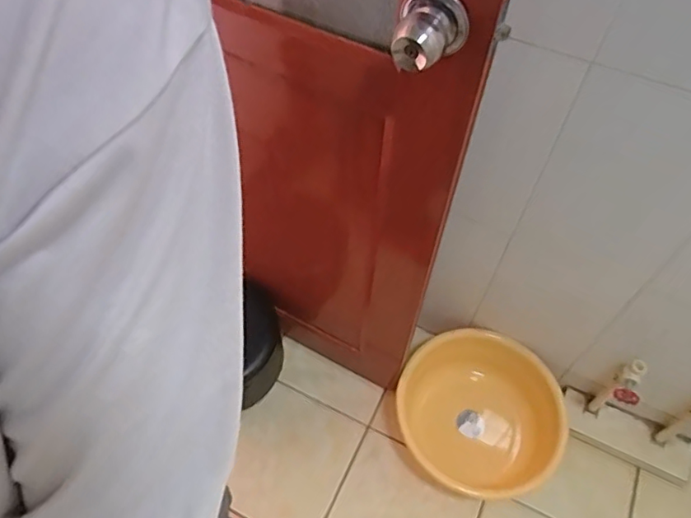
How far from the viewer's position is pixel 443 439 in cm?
141.2

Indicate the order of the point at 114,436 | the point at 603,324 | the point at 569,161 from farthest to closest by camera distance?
the point at 603,324
the point at 569,161
the point at 114,436

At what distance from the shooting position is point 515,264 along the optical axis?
4.041ft

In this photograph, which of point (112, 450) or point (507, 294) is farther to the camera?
point (507, 294)

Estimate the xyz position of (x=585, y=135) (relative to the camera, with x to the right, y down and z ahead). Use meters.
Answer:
(0.394, -0.203, 0.901)

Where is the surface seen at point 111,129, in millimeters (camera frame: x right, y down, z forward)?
(-61, -34, 144)

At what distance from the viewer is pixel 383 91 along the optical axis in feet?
2.307

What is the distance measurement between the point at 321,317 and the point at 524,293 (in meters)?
0.483

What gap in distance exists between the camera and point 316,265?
115.3 cm

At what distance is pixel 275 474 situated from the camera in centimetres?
132.5

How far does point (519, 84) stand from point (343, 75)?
324 millimetres

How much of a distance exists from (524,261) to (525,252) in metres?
0.031

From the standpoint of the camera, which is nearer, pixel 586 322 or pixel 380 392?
pixel 586 322

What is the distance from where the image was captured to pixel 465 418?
4.572 feet

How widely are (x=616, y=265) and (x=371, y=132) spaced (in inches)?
23.14

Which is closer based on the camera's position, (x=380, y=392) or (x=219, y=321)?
(x=219, y=321)

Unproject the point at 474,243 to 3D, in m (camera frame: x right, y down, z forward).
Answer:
(0.292, -0.036, 1.252)

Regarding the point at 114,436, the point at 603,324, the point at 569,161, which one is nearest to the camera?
the point at 114,436

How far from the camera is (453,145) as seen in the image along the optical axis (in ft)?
2.356

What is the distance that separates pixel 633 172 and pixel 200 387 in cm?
88.7

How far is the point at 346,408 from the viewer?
4.624 ft

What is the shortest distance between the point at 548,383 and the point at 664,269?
1.386 ft

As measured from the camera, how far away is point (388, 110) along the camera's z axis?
2.392 ft
